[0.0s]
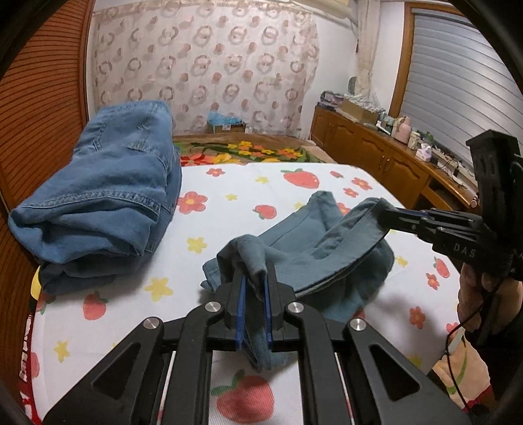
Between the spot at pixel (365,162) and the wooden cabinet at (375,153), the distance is fourteen centimetres.
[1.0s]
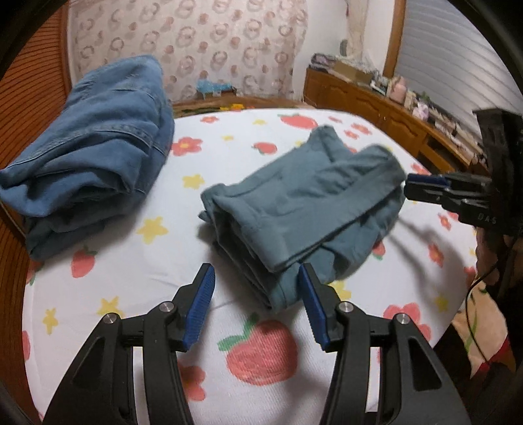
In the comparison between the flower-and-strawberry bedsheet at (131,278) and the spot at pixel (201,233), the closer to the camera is the flower-and-strawberry bedsheet at (131,278).
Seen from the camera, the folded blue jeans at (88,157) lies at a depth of eleven centimetres.
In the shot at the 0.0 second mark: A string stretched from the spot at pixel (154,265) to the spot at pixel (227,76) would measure one hundred eighty-nine centimetres.
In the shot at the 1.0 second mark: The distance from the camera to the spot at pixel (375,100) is one hundred fifteen centimetres.
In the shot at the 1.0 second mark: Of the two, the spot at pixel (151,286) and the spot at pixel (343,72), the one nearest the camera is the spot at pixel (151,286).
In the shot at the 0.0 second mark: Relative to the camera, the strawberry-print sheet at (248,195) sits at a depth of thirty-two centimetres.
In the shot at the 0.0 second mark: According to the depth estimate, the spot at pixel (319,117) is one hundred eighty-nine centimetres from the camera.
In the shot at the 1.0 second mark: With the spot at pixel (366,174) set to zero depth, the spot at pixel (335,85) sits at one hundred twenty-seven centimetres.
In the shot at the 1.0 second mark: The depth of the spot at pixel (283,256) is eleven centimetres.
